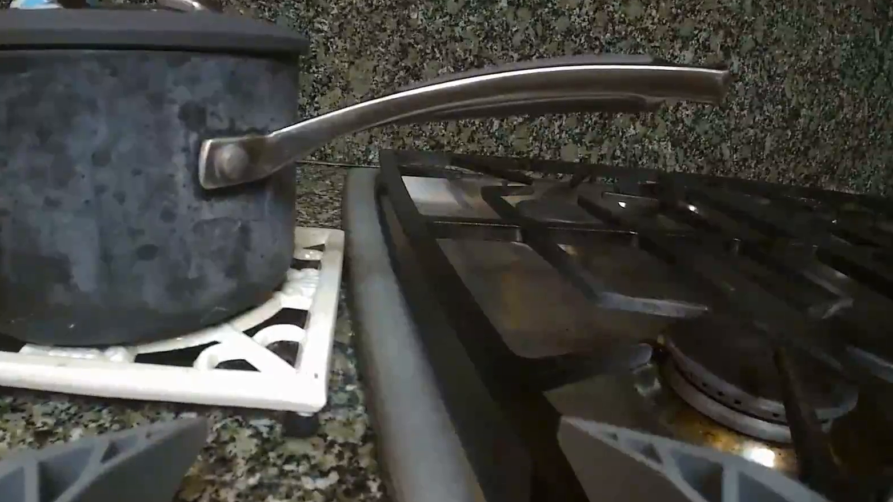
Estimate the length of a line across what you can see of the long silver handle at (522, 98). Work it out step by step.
Actual span ≈ 15.8 cm
Edge pixels: (199, 155), (706, 67)
Span in the image = sqrt((706 - 199)^2 + (155 - 67)^2) = 515 px
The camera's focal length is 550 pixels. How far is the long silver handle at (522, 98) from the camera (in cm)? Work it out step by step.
Depth = focal length * actual span / span in the image = 550 * 15.8 / 515 = 16.9 cm
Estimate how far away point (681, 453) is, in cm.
8.4
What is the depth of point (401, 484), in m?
0.151
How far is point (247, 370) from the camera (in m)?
0.190
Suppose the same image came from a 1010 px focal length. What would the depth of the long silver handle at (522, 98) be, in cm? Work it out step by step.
Depth = focal length * actual span / span in the image = 1010 * 15.8 / 515 = 31.0 cm
